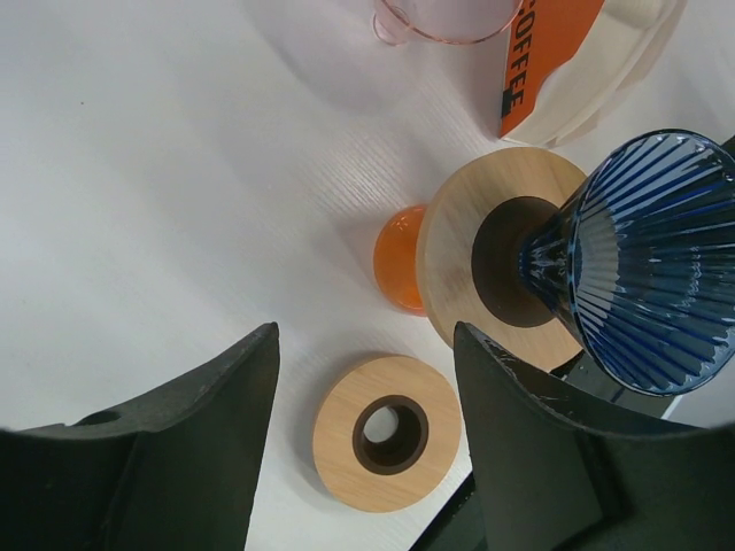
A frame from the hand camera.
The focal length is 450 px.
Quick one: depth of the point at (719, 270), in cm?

Around 19.2 cm.

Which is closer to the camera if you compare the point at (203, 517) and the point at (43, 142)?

The point at (203, 517).

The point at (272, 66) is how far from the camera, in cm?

Around 32.7 cm.

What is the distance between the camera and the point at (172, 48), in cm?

Around 30.6 cm.

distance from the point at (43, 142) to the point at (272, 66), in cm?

Around 16.0 cm.

